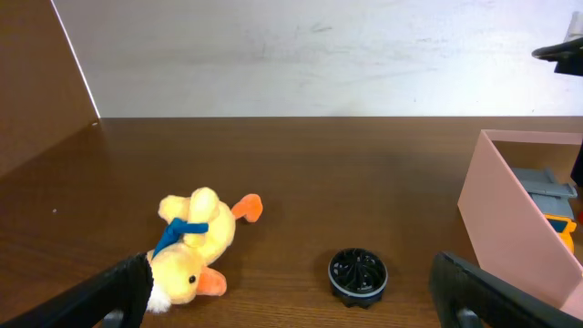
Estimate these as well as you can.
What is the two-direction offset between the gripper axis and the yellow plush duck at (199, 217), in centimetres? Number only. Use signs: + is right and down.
-8.8, 9.4
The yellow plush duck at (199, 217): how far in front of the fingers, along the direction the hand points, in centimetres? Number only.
15.6
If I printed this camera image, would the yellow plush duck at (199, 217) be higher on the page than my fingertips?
yes
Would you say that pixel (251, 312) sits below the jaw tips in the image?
yes
